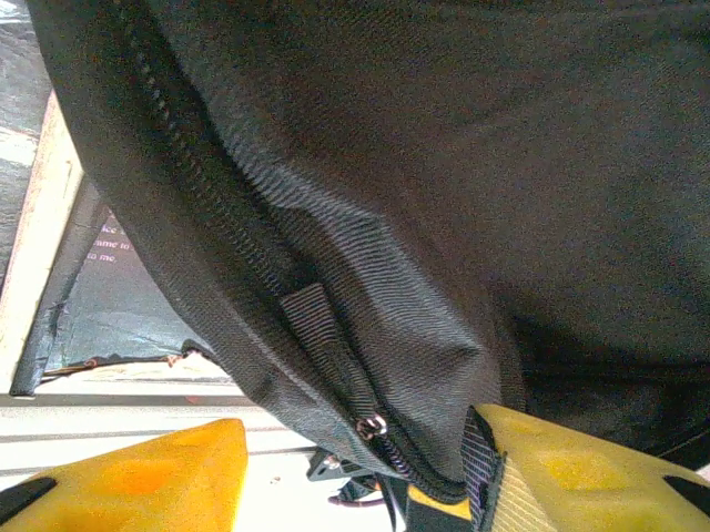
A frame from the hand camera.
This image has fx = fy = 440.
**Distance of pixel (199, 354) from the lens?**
22.6 centimeters.

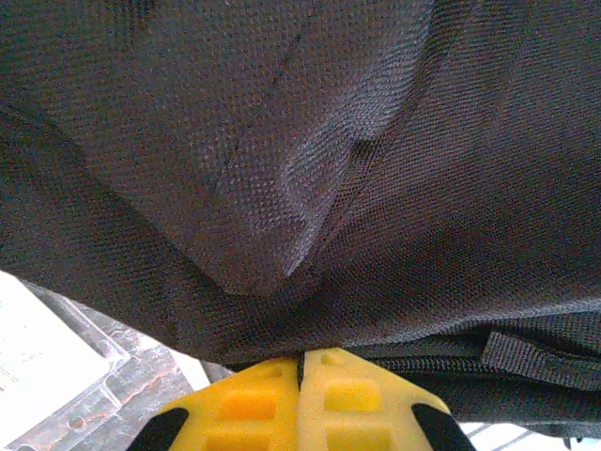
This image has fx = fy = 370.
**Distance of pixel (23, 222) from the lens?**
8.4 centimeters.

